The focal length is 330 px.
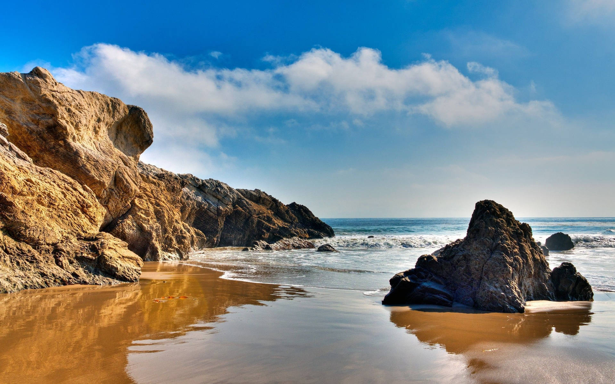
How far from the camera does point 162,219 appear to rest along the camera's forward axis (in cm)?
1532

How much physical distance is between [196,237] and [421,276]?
18.3m

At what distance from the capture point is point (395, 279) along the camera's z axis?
7062mm

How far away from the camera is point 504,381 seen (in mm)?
3141

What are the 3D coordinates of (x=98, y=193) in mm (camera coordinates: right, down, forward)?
(-7434, 51, 11703)

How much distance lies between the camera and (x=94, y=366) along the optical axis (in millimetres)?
3184

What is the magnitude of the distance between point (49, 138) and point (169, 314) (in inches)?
354

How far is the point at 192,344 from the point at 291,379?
4.87 feet

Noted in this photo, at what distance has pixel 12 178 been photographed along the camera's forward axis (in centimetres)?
695

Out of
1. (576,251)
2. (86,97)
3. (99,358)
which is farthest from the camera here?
(576,251)

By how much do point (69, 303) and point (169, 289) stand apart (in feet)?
7.21

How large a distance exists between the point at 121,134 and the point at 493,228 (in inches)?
636

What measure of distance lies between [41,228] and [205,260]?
9460mm

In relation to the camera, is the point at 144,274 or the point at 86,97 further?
the point at 86,97

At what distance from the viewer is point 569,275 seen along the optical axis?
23.6 feet

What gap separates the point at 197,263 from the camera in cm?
1462

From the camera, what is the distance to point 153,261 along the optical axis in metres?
14.0

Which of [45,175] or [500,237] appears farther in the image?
[45,175]

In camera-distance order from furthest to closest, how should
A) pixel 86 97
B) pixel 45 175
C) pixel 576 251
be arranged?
pixel 576 251 > pixel 86 97 > pixel 45 175

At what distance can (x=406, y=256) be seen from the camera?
1842cm

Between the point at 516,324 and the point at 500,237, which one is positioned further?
the point at 500,237

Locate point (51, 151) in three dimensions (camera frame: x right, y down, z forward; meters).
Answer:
(-8.26, -1.32, 10.65)

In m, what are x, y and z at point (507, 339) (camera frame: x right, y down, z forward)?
(2.66, 1.96, 4.38)
